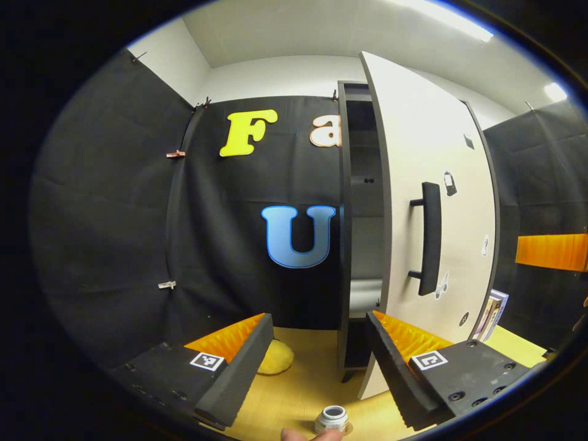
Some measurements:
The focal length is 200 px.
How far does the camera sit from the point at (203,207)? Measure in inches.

That's 33.7in.

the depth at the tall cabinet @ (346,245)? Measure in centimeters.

Roughly 36.9cm.

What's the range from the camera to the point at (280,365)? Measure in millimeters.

439mm.

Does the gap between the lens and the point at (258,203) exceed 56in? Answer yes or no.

no

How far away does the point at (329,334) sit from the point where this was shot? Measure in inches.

28.4in or so.

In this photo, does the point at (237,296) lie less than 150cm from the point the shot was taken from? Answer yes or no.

yes

